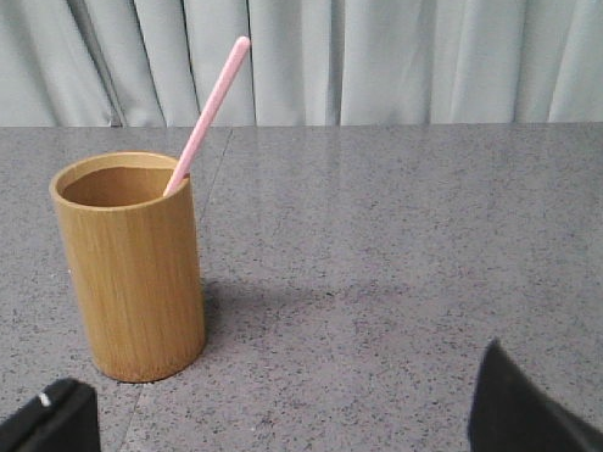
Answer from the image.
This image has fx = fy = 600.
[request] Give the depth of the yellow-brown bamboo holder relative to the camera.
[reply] Approximately 13.8 inches.
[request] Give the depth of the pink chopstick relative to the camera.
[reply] Approximately 13.3 inches.
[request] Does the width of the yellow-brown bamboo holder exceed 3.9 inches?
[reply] No.
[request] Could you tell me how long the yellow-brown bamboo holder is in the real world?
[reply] Approximately 5.9 inches.
